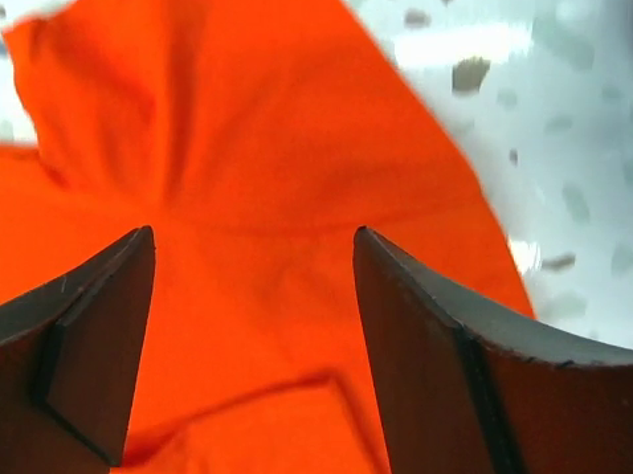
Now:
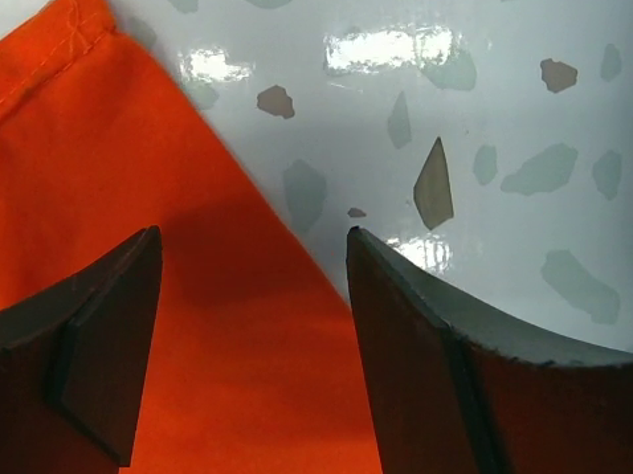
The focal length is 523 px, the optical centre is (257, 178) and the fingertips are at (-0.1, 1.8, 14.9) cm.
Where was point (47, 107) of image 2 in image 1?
out of view
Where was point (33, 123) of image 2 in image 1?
out of view
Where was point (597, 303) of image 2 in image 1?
[577, 56]
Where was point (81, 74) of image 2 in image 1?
out of view
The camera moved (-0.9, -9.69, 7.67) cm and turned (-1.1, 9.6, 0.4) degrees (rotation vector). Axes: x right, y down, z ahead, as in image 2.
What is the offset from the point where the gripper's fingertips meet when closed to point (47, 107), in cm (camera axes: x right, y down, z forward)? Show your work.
Same point in image 1: out of view, so can't triangulate
Estimated depth ~ 14.3 cm
Right of the camera = (x - centre x) * depth / focal length = (47 - 257) * 14.3 / 523 = -5.7 cm
Down from the camera = (y - centre y) * depth / focal length = (107 - 178) * 14.3 / 523 = -1.9 cm
Offset = (right, down, depth) - fingertips = (-5.7, -1.9, 14.3) - (-0.1, 1.8, 14.9) = (-5.6, -3.7, -0.6) cm
Between the fingers? no
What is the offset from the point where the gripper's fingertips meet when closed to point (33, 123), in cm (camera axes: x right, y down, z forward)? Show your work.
Same point in image 1: out of view, so can't triangulate
Estimated depth ~ 14.3 cm
Right of the camera = (x - centre x) * depth / focal length = (33 - 257) * 14.3 / 523 = -6.1 cm
Down from the camera = (y - centre y) * depth / focal length = (123 - 178) * 14.3 / 523 = -1.5 cm
Offset = (right, down, depth) - fingertips = (-6.1, -1.5, 14.3) - (-0.1, 1.8, 14.9) = (-6.0, -3.3, -0.6) cm
Between the fingers? no
